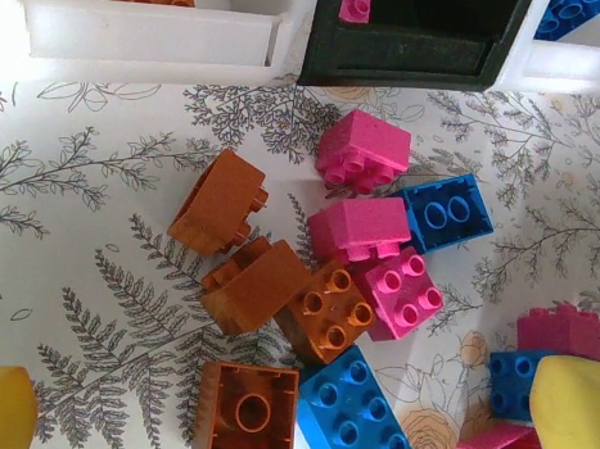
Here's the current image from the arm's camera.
How much greater is the camera distance to the spot at pixel column 520, row 344 than to the upturned orange-brown brick seen at column 247, row 413 in mm? Tell me briefly.

Estimated 93 millimetres.

How much greater is the camera distance to the spot at pixel column 556, row 254 than to the spot at pixel column 395, row 312 in mm? Tell me briefly.

Estimated 89 millimetres.

How much greater is the camera distance to the spot at pixel column 443, row 345 than to the spot at pixel column 162, row 177 in mm? Tell me briefly.

Estimated 45 millimetres.

Depth reading at the blue brick seen at column 356, row 420 in mm? Tell me briefly.

About 198 millimetres from the camera.

At what distance from the camera does the spot at pixel column 165, row 239 appear in mm? Tell me briefly.

Depth: 200 millimetres.

